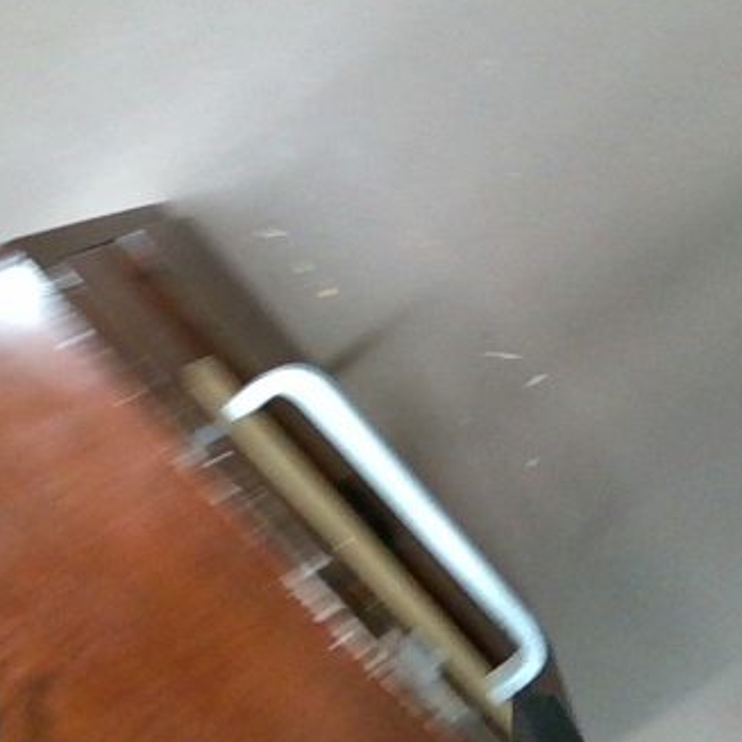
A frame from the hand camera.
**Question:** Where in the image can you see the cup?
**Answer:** Not visible.

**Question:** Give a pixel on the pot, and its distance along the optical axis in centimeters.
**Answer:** Not found.

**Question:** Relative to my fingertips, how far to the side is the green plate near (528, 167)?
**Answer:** Not in the image.

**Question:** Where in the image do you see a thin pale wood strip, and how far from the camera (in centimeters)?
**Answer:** (327, 520), 33.5 centimeters

